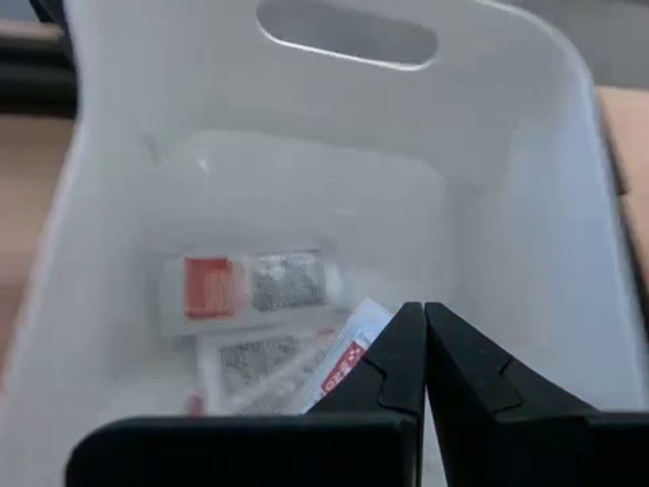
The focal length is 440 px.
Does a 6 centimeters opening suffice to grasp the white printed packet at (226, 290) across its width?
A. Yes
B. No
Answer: A
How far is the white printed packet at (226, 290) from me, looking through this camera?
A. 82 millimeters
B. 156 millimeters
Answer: B
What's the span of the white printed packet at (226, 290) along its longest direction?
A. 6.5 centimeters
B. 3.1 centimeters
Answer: A
